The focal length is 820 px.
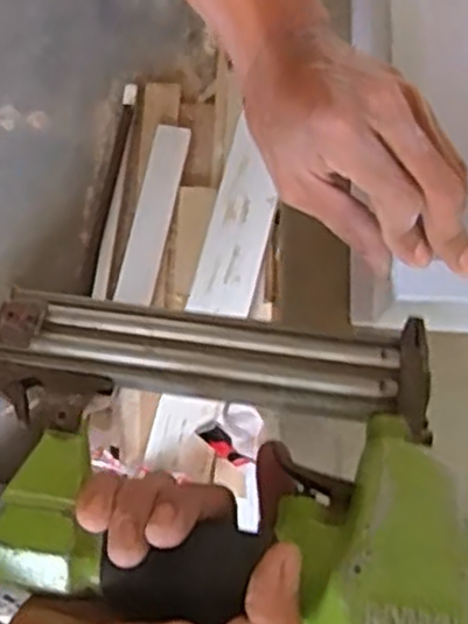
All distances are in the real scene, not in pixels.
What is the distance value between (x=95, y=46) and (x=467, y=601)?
1.259 metres

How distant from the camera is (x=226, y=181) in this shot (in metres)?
1.249

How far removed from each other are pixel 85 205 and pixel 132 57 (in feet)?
0.922

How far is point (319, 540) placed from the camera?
0.343m

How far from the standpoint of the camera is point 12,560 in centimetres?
33.7

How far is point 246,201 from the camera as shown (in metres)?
1.217

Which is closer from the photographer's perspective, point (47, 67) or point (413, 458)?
point (413, 458)

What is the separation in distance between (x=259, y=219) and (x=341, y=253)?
75.9cm

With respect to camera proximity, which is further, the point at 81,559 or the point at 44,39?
the point at 44,39

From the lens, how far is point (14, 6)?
1.386 metres

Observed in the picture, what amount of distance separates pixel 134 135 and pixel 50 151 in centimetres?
14.2

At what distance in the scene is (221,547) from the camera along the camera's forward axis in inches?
13.56

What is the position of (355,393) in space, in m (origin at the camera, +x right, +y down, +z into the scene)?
(0.054, 0.036, 0.376)

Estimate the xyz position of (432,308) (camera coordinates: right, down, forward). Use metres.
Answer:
(0.094, -0.003, 0.401)

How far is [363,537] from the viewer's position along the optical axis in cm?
32.7

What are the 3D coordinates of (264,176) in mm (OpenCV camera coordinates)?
(45, -204, 1226)

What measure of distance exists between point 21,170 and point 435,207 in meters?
1.085

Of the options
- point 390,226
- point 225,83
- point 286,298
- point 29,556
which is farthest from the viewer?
point 225,83

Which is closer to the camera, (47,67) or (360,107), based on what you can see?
(360,107)

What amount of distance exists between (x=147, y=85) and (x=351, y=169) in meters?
1.028

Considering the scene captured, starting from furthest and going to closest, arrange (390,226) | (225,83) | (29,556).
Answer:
(225,83)
(390,226)
(29,556)

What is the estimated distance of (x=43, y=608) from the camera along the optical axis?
0.344m

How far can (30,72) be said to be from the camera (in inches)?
52.92
